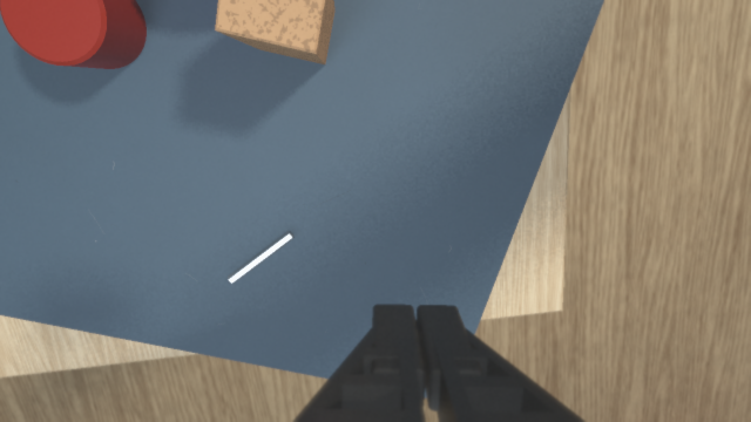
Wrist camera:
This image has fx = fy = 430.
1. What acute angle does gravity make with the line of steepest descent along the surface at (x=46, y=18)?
90°.
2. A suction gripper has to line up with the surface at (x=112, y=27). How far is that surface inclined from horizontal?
89°.
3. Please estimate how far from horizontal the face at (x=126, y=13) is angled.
90°.
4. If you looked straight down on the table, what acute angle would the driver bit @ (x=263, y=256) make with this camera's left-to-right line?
37°.
